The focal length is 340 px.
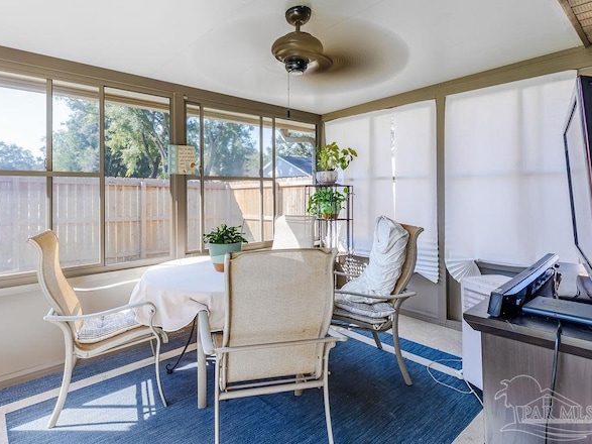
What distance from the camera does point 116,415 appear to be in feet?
6.38

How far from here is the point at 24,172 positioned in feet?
7.92

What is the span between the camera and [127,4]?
1.82 m

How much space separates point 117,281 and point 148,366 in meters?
0.76

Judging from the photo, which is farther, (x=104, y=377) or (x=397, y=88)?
(x=397, y=88)

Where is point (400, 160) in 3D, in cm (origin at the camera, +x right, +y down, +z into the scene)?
(110, -64, 357)

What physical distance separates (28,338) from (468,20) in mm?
3644

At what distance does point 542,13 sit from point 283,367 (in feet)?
8.15

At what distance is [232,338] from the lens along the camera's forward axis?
148 centimetres

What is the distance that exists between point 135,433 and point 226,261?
3.98ft

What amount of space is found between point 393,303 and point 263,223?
6.48 ft

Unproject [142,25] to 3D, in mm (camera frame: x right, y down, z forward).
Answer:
(-950, -1214, 2053)

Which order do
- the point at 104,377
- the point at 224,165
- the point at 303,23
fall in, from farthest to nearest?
the point at 224,165, the point at 104,377, the point at 303,23

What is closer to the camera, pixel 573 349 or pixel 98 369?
pixel 573 349

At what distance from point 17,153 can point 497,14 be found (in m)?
3.34

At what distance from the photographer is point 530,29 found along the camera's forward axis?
2238 millimetres

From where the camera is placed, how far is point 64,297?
1.89 m

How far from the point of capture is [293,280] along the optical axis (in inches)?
58.6

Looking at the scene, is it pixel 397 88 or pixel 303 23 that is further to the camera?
pixel 397 88

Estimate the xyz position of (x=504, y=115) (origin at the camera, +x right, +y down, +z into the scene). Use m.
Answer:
(1.74, -0.89, 2.87)

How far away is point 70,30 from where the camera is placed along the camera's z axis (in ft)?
6.87

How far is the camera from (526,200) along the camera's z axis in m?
2.78

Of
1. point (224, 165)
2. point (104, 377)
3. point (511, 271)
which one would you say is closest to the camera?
point (104, 377)
